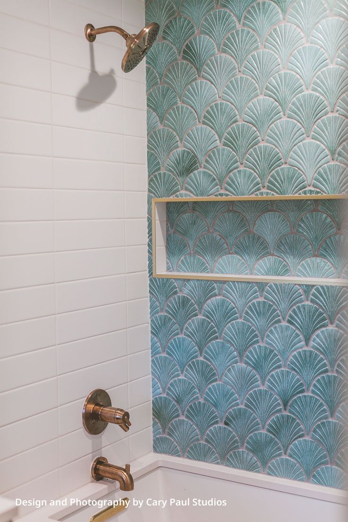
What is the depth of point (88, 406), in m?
1.592
